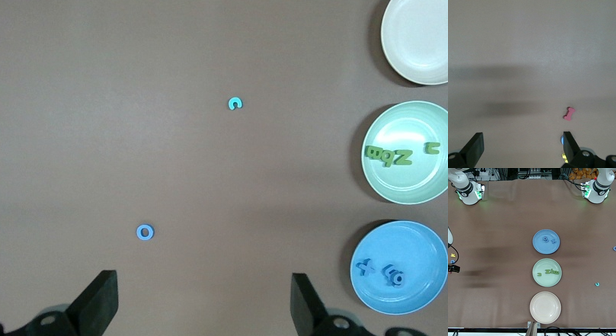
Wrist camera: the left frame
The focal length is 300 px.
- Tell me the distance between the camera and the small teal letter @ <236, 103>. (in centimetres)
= 57.0
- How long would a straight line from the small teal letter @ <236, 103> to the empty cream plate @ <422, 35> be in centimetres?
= 37.6
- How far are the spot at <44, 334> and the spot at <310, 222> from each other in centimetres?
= 55.7
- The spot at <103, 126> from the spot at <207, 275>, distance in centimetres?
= 36.5
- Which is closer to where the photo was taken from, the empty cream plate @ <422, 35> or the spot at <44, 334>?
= spot at <44, 334>
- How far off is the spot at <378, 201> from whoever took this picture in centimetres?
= 59.6
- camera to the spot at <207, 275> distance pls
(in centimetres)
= 60.5
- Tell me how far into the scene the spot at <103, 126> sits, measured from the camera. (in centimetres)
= 57.5
